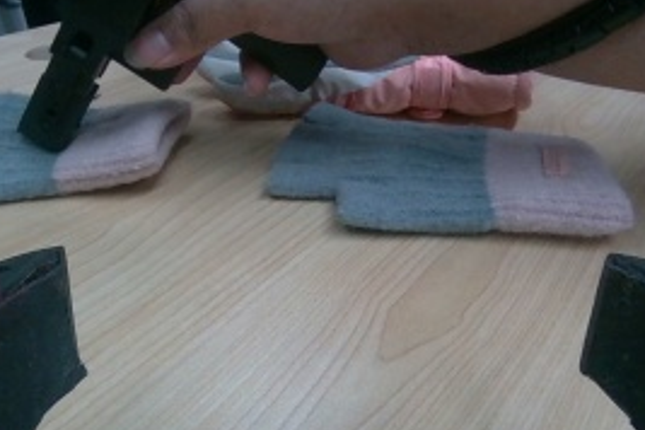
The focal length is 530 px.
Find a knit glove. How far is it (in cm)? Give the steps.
Position in the image: (416, 177)
Endpoints: (275, 157), (630, 205)
Apparent size = √((630 - 275)² + (205 - 157)²) = 358 px
True size ≈ 15.4 cm
Depth = focal length · true size / apparent size = 530 · 15.4 / 358 = 22.8 cm
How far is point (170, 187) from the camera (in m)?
0.26
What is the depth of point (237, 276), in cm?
20.2
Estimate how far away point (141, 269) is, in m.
0.21
